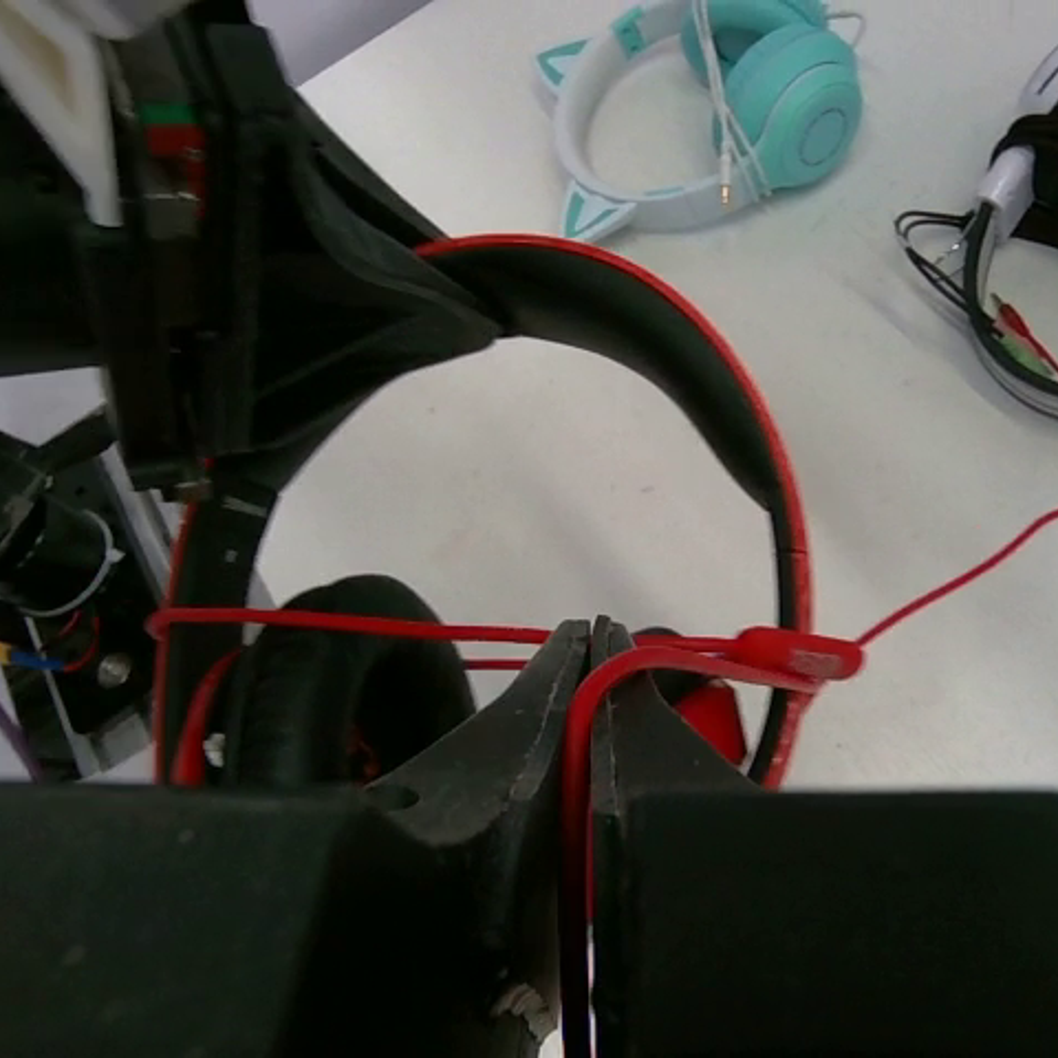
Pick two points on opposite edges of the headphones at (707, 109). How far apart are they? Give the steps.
Physical size ≈ 18.8 cm
Endpoints: (554, 134), (861, 85)
Size in pixels = √((861 - 554)² + (134 - 85)²) = 311 px
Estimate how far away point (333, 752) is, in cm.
19.5
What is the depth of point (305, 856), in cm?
3.1
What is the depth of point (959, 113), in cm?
52.1
